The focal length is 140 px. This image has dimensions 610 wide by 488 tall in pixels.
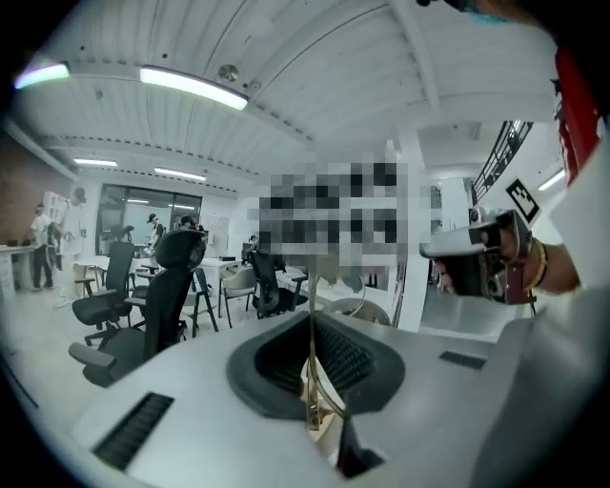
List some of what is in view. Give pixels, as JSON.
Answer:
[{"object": "glasses", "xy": [311, 368]}]

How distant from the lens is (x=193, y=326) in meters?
0.962

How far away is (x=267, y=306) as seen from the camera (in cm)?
138.7

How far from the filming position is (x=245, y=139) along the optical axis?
7.014 feet

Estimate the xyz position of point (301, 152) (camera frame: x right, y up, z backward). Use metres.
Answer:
(-0.124, 1.749, -2.525)

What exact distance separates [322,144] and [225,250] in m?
4.119

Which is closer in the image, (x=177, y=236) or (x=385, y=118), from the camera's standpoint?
(x=177, y=236)

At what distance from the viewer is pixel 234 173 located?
3136 millimetres

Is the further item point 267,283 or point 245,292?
point 245,292

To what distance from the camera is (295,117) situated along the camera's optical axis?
169.2 centimetres

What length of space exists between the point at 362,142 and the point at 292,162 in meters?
1.598

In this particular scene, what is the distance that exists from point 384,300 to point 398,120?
2.118 meters

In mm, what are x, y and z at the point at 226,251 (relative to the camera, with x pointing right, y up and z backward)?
(-2673, -311, -4321)

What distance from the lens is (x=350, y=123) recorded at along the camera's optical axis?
67.94 inches

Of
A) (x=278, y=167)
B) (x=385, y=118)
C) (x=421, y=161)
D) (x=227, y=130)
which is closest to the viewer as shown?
(x=421, y=161)

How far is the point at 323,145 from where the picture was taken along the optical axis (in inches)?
85.64

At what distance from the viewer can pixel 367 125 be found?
67.08 inches

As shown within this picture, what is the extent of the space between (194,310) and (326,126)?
2.818 metres
